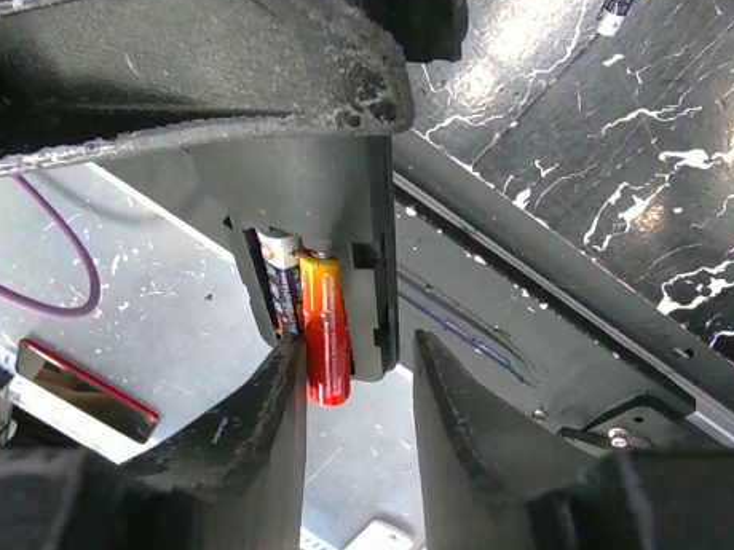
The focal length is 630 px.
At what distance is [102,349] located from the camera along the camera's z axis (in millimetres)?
589

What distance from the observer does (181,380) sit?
1.892ft

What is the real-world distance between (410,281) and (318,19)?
33.2 cm

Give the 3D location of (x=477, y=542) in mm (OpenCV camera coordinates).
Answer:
(11, 26, 61)

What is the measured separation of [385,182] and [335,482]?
1.813 feet

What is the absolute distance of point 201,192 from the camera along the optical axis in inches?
15.94

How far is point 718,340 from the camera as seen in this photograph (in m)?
0.35

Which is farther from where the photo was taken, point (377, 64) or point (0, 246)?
point (0, 246)

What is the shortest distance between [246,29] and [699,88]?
10.04 inches

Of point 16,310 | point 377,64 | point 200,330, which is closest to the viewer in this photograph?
point 377,64

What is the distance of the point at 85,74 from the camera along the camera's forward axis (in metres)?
0.09

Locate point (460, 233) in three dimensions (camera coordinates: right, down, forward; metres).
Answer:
(0.055, -0.025, 0.371)

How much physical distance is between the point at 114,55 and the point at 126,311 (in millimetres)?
478

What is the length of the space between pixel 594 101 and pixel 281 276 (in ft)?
0.70

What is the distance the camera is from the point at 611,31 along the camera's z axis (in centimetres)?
25.8

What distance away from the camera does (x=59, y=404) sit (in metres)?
0.70

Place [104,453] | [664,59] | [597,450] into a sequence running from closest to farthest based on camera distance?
[664,59] < [597,450] < [104,453]

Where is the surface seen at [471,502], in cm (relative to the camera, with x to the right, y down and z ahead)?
(1.1, 2.3, 6.3)

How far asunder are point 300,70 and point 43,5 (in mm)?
36

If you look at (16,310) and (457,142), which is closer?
(457,142)

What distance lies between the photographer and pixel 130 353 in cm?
57.6

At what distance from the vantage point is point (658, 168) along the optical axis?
0.30 meters

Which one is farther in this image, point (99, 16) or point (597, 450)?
point (597, 450)
